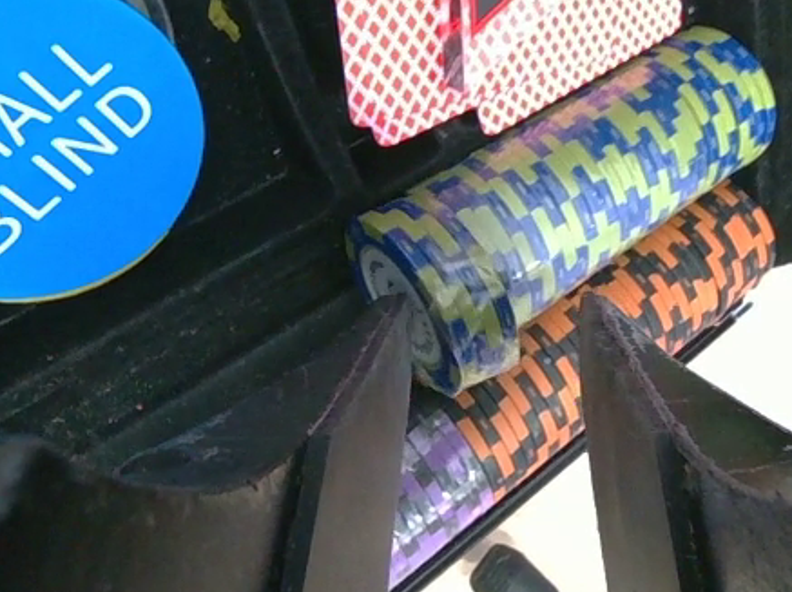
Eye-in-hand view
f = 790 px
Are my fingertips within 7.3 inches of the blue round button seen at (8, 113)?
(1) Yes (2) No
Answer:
1
